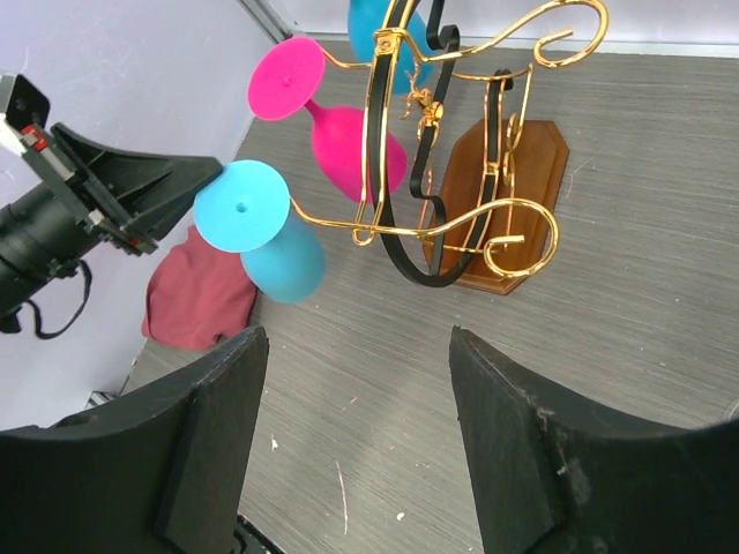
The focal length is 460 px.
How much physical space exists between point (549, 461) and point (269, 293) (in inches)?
14.96

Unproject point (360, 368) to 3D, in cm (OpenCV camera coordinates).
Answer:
(-0.3, 10.8, 56.5)

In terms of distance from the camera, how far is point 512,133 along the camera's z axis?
534mm

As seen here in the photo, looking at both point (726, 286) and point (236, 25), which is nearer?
point (726, 286)

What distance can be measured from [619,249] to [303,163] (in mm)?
458

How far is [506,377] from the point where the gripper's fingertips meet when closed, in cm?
6.1

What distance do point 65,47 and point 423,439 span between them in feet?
2.21

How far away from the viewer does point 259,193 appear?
349mm

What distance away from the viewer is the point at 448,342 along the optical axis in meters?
0.52

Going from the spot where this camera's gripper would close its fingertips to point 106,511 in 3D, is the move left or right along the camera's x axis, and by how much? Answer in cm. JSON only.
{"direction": "left", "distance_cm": 3.3}

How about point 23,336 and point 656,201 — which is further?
point 23,336

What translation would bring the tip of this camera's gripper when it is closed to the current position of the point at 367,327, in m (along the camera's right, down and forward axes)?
(0.008, 0.039, 0.427)

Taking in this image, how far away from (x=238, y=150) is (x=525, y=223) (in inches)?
21.83

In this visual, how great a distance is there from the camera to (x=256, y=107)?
0.37 m

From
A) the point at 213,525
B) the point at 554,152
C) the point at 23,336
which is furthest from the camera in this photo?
the point at 23,336

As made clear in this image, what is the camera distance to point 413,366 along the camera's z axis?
534 millimetres

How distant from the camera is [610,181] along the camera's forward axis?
0.49 m

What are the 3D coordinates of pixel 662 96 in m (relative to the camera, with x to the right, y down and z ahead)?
(0.327, -0.204, 0.491)

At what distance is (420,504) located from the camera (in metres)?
0.49

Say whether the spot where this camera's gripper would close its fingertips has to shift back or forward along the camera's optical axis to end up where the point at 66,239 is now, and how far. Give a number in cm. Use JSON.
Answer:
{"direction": "forward", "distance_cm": 17.0}

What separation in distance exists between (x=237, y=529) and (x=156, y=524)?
592 mm

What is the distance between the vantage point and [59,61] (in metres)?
0.59

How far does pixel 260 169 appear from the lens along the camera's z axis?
1.159 ft

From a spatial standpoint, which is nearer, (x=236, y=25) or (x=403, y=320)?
(x=403, y=320)

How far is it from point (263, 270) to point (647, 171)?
411 millimetres

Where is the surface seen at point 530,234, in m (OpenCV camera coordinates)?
(0.186, -0.053, 0.503)

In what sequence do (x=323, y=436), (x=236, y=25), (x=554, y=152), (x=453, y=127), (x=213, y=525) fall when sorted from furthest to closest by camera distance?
1. (x=236, y=25)
2. (x=453, y=127)
3. (x=323, y=436)
4. (x=554, y=152)
5. (x=213, y=525)
